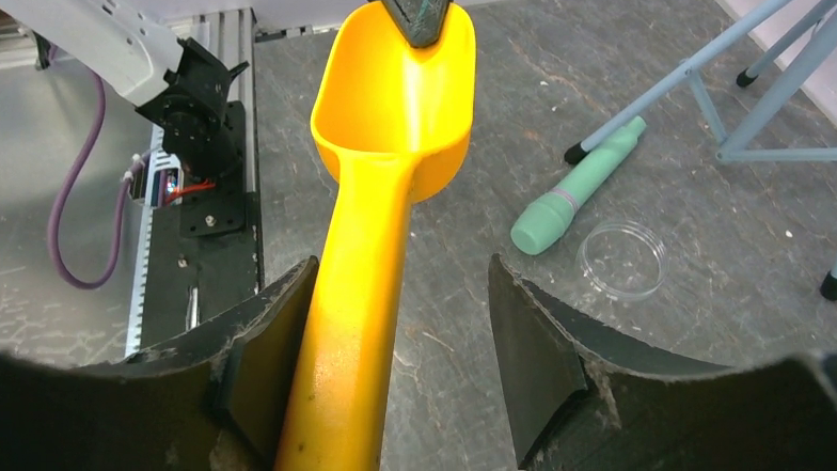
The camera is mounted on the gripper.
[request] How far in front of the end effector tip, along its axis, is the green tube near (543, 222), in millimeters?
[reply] 200 mm
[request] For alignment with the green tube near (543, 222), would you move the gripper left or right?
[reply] right
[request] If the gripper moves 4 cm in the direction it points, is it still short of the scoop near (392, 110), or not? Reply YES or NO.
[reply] YES
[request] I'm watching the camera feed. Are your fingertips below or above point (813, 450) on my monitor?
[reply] above
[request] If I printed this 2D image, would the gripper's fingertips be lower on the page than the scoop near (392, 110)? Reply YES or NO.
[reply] YES
